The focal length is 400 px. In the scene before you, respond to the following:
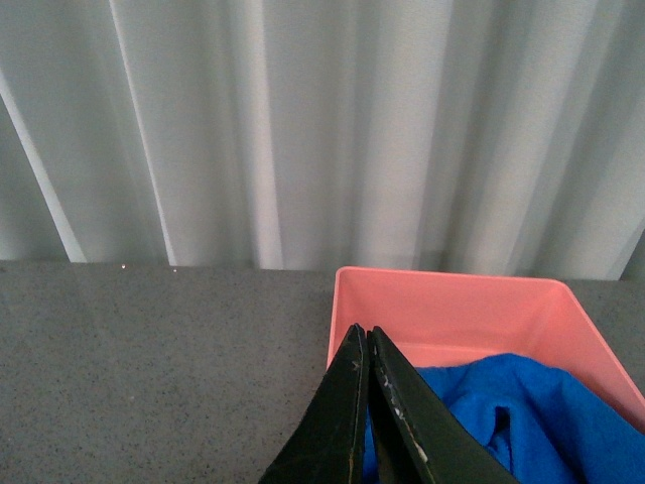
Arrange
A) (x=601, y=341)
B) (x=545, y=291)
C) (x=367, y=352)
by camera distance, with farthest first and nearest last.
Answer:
1. (x=545, y=291)
2. (x=601, y=341)
3. (x=367, y=352)

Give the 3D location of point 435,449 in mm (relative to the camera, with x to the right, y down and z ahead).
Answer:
(17, 31, 61)

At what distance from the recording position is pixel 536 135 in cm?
47.1

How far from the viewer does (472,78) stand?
0.474 m

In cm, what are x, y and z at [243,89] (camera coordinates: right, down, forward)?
(-9.6, -19.1, 48.5)

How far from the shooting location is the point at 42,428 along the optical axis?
1.268ft

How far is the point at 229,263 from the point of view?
2.156 feet

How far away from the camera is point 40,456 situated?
0.363 metres

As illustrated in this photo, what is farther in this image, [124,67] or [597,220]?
[597,220]

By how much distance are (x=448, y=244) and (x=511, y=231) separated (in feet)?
0.311

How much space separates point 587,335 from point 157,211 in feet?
1.807

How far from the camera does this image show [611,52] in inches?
17.92

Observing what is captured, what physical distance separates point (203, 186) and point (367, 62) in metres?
0.277

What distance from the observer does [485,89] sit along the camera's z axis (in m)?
0.481

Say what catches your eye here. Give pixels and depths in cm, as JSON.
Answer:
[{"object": "salmon-pink bin", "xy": [454, 314], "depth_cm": 46.1}, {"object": "blue towel", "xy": [524, 413], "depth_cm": 31.4}]

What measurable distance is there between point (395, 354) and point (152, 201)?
565 millimetres

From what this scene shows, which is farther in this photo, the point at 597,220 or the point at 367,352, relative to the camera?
the point at 597,220

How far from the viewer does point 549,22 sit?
1.355ft
